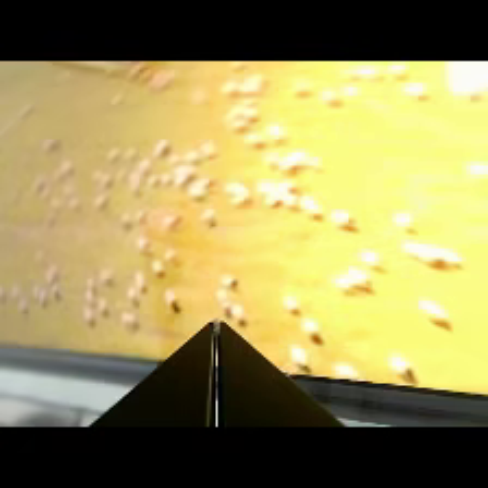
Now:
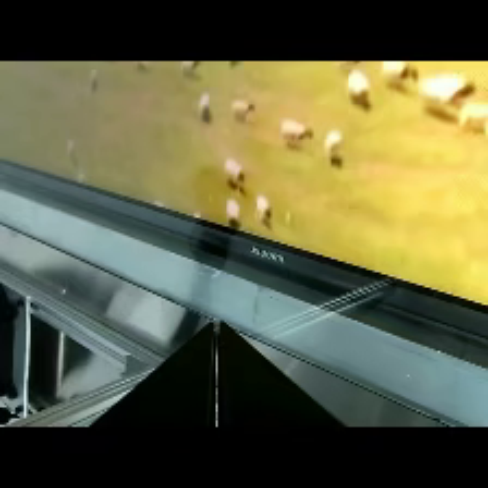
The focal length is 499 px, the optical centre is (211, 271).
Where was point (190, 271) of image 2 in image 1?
hidden
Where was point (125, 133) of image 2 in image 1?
[75, 310]
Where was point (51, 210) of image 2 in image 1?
[23, 374]
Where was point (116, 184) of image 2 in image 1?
[75, 346]
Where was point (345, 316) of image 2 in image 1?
hidden
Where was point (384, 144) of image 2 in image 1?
[243, 297]
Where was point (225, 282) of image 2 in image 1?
hidden
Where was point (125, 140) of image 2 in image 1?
[76, 315]
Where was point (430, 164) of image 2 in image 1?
[270, 305]
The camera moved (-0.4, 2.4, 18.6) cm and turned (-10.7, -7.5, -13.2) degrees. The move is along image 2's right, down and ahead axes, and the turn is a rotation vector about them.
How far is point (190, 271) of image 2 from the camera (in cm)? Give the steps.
Same point in image 1: hidden, so can't triangulate
Depth by eye ≈ 41.0 cm
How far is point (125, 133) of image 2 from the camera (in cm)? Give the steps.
Same point in image 1: (75, 310)
Lens distortion: small
With the camera's turn undone = (75, 310) rotated by (10.7, 7.5, 13.2) degrees = (147, 193)
Parallax in y = 193 − 133 = 60 px
Pixels from centre = 193 − 271 = -78 px
Depth = (focal length × move down − pixels from centre × move ahead) ÷ parallax = (499 × 2.4 − (-78) × 18.6) ÷ 60 = (1197.6 − (-1450.8)) ÷ 60 = 2648.4 ÷ 60 = 44.1 cm
